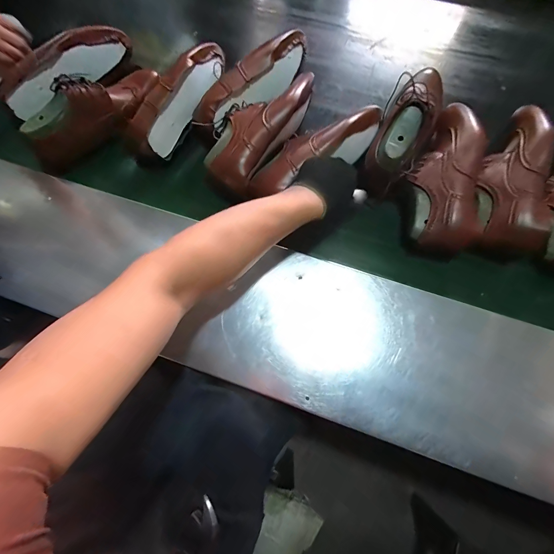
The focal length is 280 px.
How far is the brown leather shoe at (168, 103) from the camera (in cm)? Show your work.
Edges: (214, 42), (137, 161)
Actual span across the line of sight ≈ 27.5 cm
Span in the image = √((214 - 137)² + (161 - 42)²) = 142 px
Distance = focal length · actual span / span in the image = 280 · 27.5 / 142 = 54.2 cm
